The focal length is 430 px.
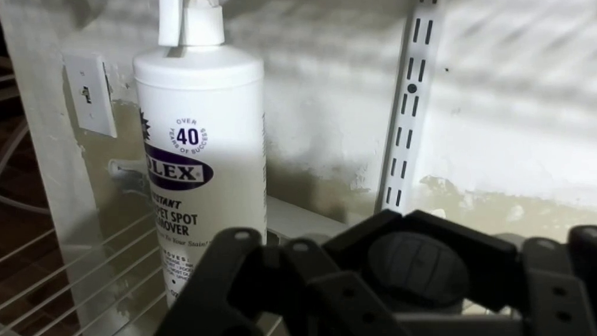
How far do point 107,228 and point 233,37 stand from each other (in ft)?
1.386

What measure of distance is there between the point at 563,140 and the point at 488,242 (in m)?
0.287

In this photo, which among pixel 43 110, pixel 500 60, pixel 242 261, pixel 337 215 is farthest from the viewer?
pixel 43 110

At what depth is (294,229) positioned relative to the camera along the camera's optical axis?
413 mm

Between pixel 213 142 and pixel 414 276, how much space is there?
18.6 cm

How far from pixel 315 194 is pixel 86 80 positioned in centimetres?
34.9

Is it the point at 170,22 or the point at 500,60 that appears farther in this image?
the point at 500,60

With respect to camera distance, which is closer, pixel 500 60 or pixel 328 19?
pixel 500 60

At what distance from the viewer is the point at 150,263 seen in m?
0.703

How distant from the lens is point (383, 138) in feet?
1.388

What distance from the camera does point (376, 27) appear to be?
383 mm

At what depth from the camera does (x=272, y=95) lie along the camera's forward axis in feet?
1.524

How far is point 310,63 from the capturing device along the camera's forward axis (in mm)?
429

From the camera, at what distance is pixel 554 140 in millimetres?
354

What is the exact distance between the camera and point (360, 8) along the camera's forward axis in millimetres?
382

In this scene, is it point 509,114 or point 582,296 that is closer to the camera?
point 582,296

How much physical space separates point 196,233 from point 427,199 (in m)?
0.243

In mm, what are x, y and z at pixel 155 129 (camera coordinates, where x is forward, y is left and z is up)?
(264, 86, 23)

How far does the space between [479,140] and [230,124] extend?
0.777 ft

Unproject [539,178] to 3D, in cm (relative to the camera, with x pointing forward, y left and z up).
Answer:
(37.2, -21.3, -0.9)

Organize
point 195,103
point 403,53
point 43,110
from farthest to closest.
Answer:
point 43,110
point 403,53
point 195,103

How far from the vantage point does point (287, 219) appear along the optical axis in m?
0.434

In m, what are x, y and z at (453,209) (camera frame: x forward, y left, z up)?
(0.423, -0.155, -0.041)
